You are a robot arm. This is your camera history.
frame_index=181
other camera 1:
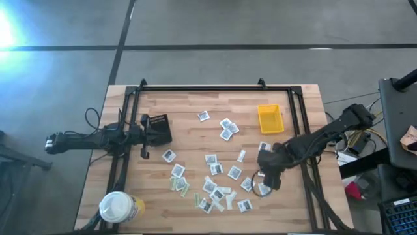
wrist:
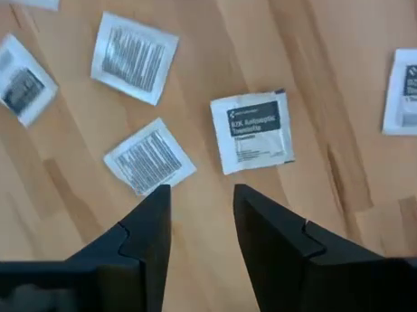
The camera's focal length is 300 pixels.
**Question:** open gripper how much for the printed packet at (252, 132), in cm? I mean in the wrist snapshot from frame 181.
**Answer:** 5.3 centimetres.

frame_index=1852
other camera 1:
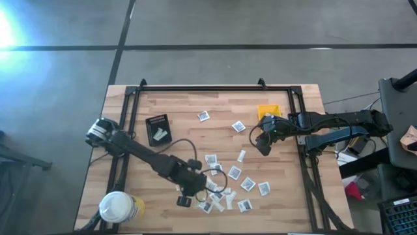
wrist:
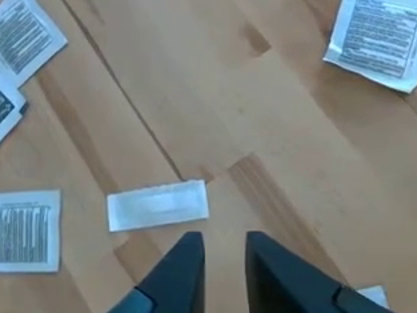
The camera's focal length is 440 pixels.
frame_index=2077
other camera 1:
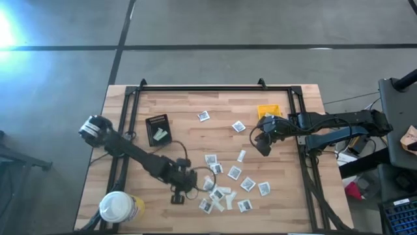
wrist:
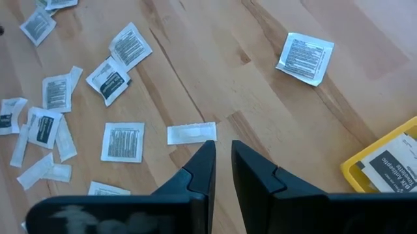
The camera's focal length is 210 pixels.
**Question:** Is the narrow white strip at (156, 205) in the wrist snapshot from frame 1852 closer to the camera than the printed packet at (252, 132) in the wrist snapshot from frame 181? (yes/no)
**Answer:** No.

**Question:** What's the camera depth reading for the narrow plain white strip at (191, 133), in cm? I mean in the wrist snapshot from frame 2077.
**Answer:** 25.5 centimetres.

